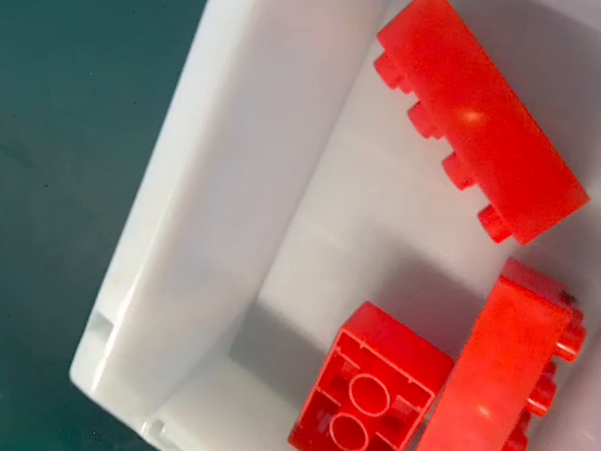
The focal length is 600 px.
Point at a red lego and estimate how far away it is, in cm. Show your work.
Location: (437, 64)
Opposite edges: (396, 16), (548, 228)
Size in the image = √((548 − 396)² + (228 − 16)²) = 261 px
Physical size ≈ 6.3 cm
Distance from the camera = focal length × physical size / size in the image = 600 × 6.3 / 261 = 14.5 cm
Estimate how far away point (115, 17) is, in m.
0.231
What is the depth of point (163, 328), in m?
0.162
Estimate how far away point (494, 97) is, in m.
0.150
